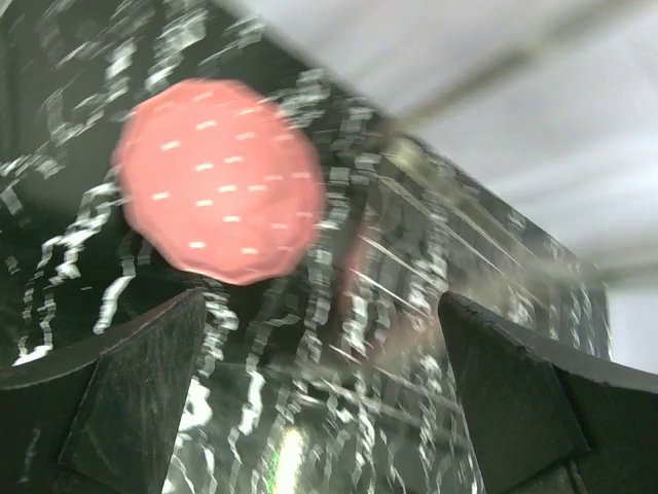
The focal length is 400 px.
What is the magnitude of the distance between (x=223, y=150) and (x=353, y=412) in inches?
12.05

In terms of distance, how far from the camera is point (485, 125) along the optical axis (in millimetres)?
553

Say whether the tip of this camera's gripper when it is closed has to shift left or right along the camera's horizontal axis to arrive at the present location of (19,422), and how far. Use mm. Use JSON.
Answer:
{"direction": "left", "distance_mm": 44}

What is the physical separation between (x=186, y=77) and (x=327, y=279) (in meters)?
0.26

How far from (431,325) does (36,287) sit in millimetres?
435

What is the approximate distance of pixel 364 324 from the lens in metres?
0.47

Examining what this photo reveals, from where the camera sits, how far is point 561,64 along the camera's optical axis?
0.44 m

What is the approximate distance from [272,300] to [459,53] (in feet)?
1.12

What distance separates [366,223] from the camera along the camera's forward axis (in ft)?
1.67

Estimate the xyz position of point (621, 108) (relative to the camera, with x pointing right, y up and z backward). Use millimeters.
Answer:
(356, 174, -485)

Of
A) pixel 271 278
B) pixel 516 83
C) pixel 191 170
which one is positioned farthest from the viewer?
pixel 516 83

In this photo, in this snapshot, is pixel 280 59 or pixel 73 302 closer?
pixel 73 302

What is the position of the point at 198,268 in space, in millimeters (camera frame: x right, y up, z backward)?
(-116, -15, -353)

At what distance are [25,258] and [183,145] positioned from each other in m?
0.16

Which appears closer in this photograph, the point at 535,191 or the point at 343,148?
the point at 343,148

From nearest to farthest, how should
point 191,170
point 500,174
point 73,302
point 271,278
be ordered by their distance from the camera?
point 73,302, point 191,170, point 271,278, point 500,174

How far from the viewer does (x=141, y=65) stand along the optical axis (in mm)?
378

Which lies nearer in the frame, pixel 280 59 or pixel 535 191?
pixel 280 59

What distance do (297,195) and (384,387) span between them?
242mm

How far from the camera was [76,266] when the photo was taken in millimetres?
312

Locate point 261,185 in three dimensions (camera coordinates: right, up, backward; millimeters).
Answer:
(-71, 67, -415)

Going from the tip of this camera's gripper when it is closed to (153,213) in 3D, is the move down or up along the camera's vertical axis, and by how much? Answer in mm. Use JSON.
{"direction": "up", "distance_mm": 51}

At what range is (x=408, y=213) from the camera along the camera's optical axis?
0.56 meters

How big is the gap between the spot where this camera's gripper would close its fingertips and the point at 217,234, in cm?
25.2

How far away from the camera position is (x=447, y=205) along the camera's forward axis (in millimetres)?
615

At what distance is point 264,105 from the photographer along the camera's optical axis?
0.43 metres

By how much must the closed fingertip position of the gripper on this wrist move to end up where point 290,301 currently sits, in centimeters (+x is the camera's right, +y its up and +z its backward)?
(-4.0, -3.3, -26.9)
